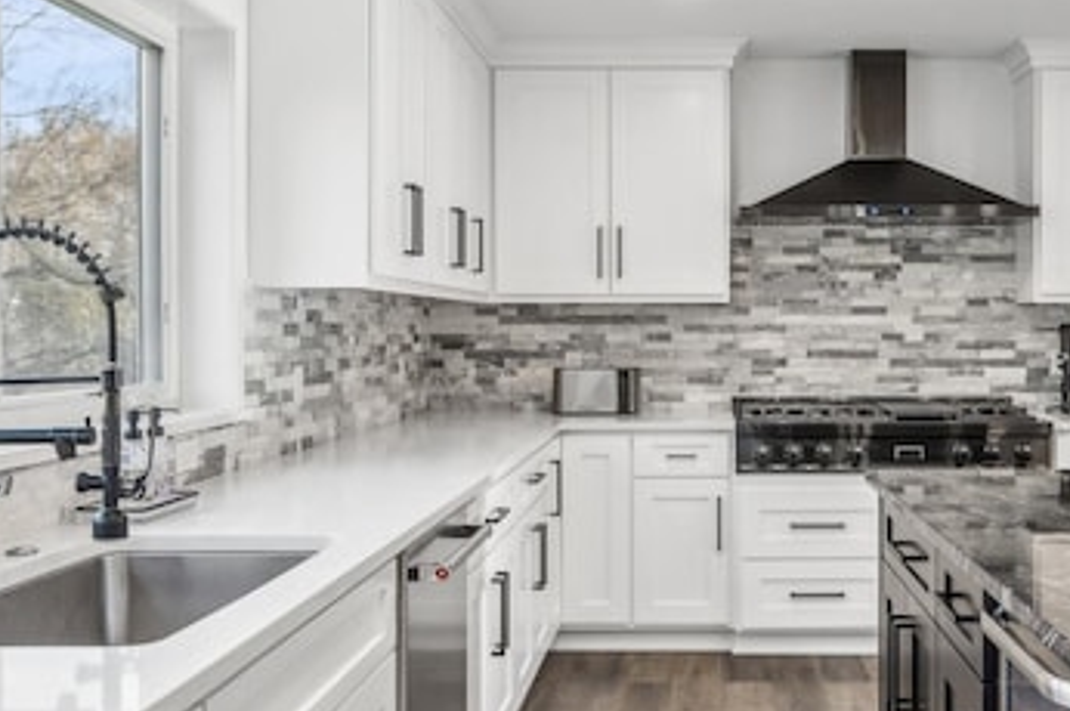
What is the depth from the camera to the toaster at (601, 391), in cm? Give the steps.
Opposite edges: (551, 391), (639, 391)
True size parallel to the image plane ≈ 37.2 cm
Size in pixels = 639 − 551 = 88 px
Focal length ≈ 1250 px
Distance from the camera = focal length × true size ÷ size in pixels = 1250 × 37.2 ÷ 88 = 528.4 cm
